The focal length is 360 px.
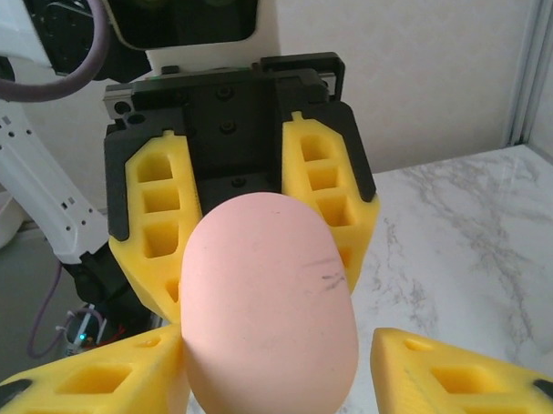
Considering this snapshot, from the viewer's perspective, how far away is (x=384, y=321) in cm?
46.0

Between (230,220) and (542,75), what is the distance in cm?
81.1

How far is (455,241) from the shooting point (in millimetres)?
543

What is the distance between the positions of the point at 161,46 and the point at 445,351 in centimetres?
11.7

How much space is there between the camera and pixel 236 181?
157 millimetres

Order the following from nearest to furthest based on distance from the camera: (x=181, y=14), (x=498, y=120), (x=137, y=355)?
(x=137, y=355)
(x=181, y=14)
(x=498, y=120)

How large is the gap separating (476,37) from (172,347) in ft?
2.521

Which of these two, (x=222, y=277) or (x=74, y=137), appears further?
(x=74, y=137)

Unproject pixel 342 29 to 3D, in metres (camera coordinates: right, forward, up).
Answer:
(0.115, 0.616, 0.312)

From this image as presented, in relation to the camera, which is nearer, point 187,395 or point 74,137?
point 187,395

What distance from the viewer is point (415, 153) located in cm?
78.2

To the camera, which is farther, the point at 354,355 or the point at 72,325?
the point at 72,325

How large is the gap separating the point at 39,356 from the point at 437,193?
693mm

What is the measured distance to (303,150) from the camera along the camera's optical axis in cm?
12.6

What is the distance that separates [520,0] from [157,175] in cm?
76.2

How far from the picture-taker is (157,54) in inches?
5.54

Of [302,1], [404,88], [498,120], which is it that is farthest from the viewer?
[498,120]

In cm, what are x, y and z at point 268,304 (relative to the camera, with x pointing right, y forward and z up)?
(-0.2, 8.0, -2.2)

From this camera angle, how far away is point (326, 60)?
152 mm

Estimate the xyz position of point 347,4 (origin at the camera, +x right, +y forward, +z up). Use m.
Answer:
(0.120, 0.592, 0.344)

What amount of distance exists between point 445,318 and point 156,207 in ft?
1.436

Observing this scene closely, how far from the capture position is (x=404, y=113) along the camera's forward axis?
0.721 meters

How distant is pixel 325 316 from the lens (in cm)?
8.0
